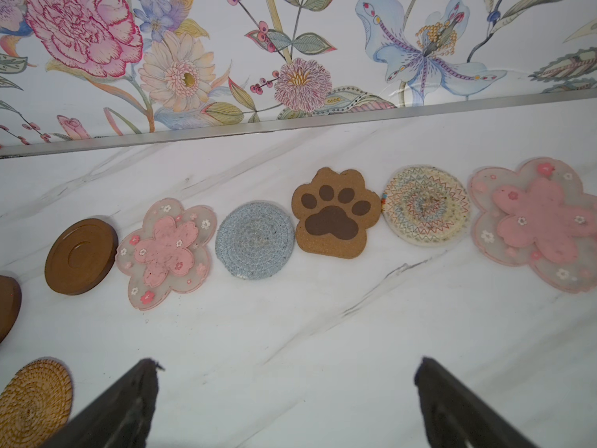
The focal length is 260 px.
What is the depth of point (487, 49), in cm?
35.9
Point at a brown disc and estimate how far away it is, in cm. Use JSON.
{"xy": [82, 251], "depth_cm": 39.3}
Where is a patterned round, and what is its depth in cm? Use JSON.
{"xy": [255, 233], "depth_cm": 35.8}
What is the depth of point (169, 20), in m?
0.347
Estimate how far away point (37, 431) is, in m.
0.308
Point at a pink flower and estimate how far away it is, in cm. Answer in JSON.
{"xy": [87, 32], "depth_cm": 36.4}
